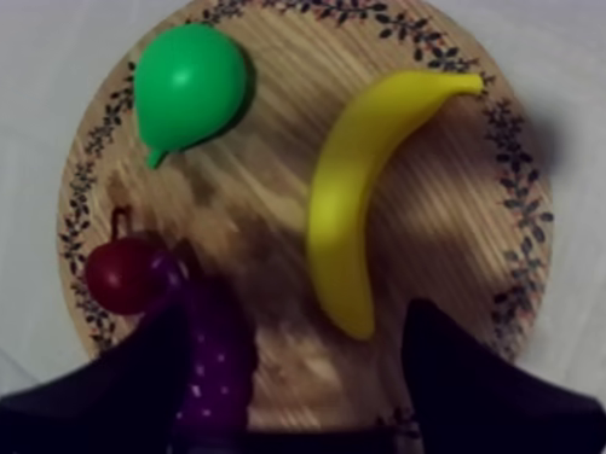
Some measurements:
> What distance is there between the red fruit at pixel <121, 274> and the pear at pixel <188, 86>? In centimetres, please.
10.7
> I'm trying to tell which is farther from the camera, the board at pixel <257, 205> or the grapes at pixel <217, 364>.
board
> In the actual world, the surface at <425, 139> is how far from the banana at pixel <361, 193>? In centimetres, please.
5.2
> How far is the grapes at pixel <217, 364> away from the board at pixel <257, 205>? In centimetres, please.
9.3
